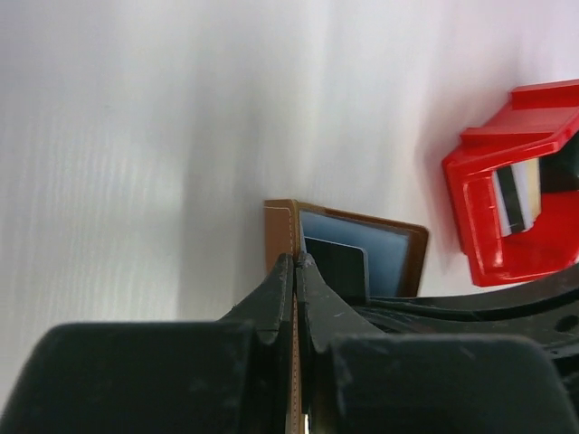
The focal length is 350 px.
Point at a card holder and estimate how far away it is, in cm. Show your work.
Location: (393, 246)
Opposite edges: (334, 281), (348, 212)
Size in pixels = sqrt((348 - 334)^2 + (281 - 212)^2) = 70 px
True size ≈ 3.7 cm
Depth = focal length * true size / size in pixels = 350 * 3.7 / 70 = 18.5 cm
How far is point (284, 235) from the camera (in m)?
0.167
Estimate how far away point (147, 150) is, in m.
0.161
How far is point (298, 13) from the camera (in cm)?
19.3
